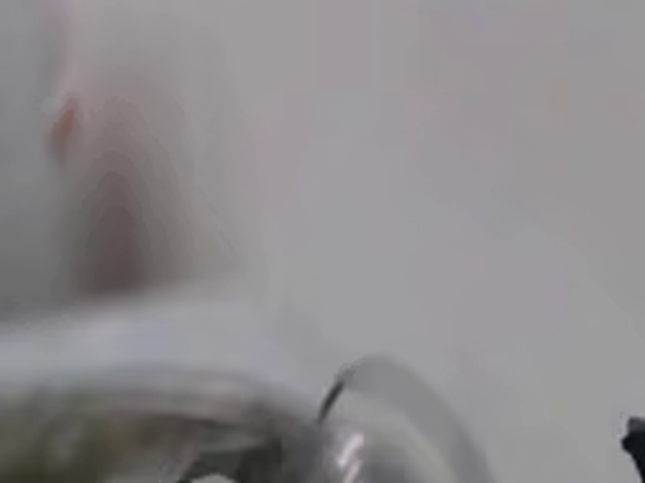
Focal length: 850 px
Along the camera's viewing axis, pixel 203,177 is 0.99 m out.
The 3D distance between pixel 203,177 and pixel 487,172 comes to 0.50 m.
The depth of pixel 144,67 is 1.10 m.
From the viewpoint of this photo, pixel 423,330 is 0.66 m away.
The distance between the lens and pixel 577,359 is 0.50 m.
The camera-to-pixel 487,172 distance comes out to 0.55 m.
